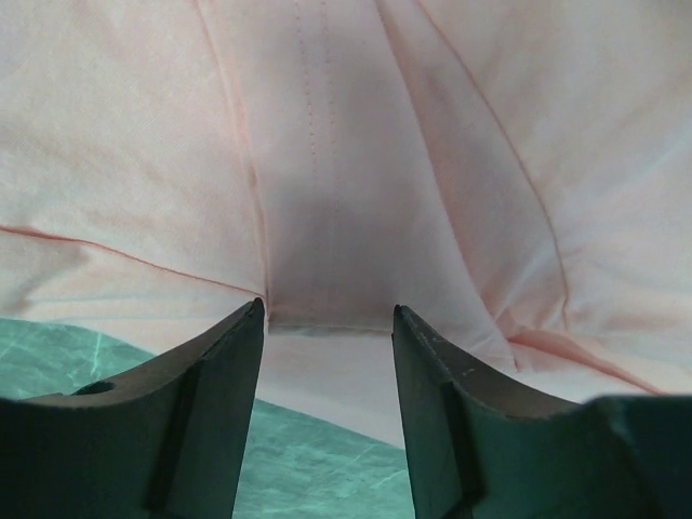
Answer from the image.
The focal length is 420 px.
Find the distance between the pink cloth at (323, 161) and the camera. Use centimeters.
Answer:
13.6 cm
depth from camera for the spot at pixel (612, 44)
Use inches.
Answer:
4.5 in
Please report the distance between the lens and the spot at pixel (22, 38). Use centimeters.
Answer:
11.6 cm
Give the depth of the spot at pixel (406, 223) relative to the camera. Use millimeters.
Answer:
147 mm
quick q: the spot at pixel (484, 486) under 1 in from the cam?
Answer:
Nope
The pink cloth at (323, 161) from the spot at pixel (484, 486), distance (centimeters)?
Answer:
10.3 cm
